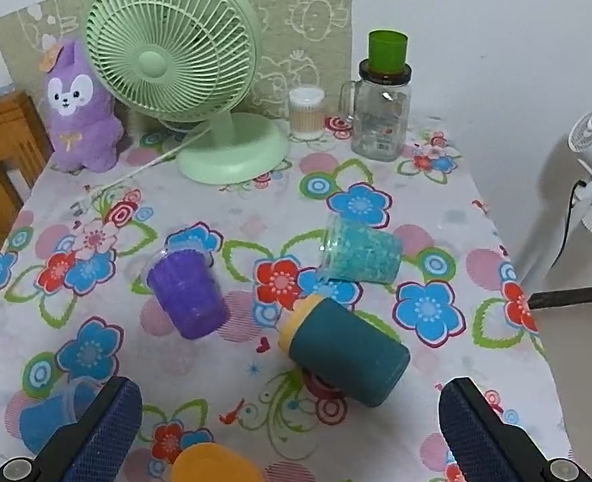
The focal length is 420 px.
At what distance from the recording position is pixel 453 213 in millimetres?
531

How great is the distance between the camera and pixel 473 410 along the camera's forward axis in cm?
9.3

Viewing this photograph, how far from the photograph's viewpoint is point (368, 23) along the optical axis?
23.16 inches

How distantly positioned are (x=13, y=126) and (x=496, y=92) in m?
0.874

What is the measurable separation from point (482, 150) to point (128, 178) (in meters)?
0.655

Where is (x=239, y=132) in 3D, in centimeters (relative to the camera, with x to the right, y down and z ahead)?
(-8.8, -17.1, 63.8)

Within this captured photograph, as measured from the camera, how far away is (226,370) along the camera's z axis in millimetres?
395

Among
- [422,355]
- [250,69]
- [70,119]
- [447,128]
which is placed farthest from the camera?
[447,128]

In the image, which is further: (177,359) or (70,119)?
(70,119)

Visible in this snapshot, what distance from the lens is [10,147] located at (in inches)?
25.14

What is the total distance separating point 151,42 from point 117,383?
391 mm

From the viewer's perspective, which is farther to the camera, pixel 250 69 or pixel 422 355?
pixel 250 69

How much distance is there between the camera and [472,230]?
509 mm

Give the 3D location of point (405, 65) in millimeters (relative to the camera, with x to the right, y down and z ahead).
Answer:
(149, -241, 524)

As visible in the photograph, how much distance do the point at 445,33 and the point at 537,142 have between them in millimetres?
325

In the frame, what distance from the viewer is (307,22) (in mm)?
585

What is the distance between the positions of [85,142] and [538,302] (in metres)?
1.349

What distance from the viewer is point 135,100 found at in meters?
0.465

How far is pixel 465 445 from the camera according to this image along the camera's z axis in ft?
0.305

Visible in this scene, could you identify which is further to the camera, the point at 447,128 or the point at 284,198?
the point at 447,128

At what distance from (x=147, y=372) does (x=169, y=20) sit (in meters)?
0.360

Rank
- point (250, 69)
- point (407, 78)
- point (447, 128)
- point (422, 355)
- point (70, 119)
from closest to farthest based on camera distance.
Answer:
1. point (422, 355)
2. point (250, 69)
3. point (407, 78)
4. point (70, 119)
5. point (447, 128)

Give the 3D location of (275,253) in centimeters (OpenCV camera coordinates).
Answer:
(-2.4, 1.5, 49.5)
